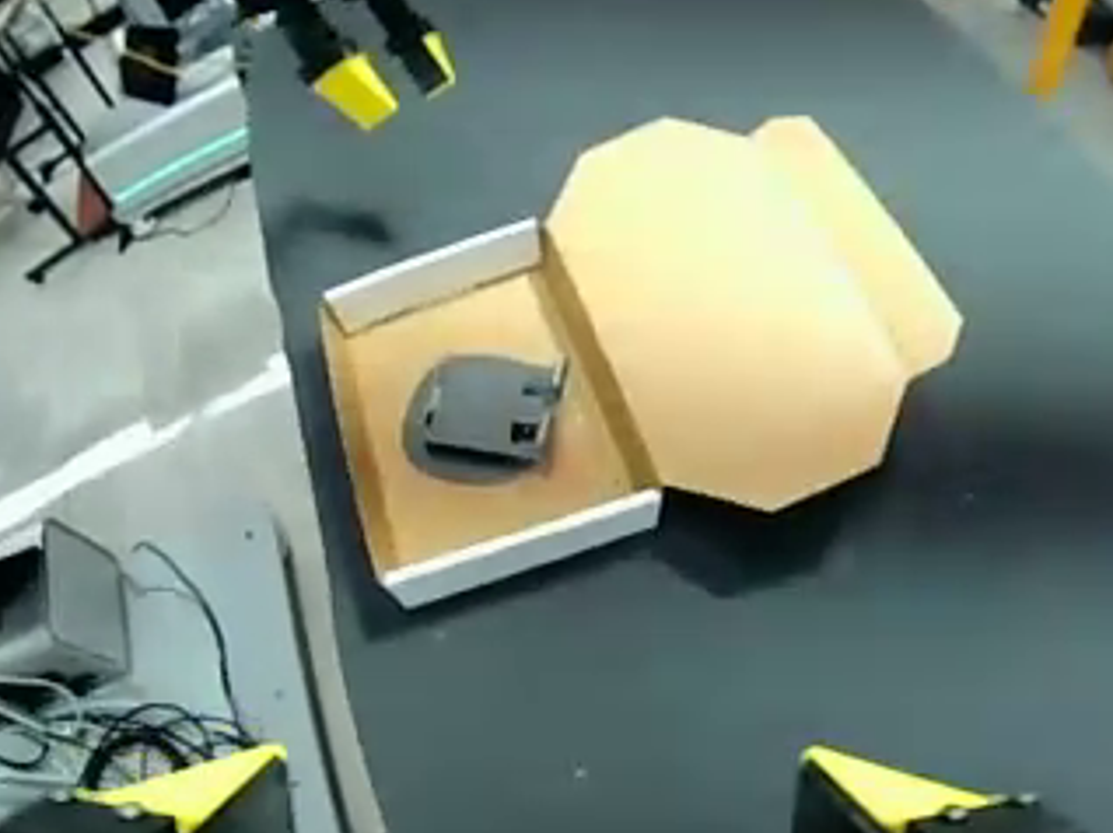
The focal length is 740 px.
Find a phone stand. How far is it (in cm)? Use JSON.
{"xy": [491, 411], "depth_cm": 40.8}
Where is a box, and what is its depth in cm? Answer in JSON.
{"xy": [750, 299], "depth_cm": 37.7}
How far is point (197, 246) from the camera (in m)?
1.630
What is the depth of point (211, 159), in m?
1.574
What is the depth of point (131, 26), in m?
1.363
